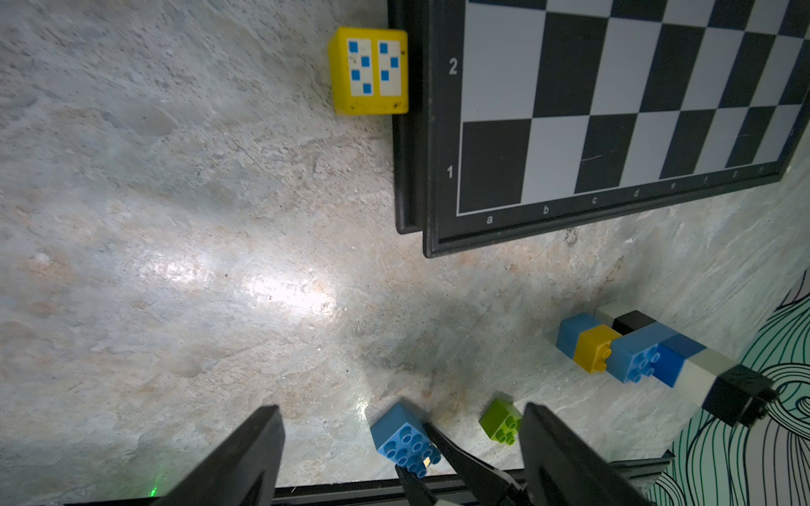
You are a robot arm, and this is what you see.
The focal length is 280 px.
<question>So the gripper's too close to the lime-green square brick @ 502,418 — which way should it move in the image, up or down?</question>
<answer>Up.</answer>
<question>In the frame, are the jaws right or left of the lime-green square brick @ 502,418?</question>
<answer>Left.</answer>
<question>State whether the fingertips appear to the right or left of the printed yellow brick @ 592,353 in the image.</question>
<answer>Left.</answer>
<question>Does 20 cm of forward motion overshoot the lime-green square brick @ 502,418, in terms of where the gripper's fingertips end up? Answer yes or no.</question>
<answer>Yes.</answer>
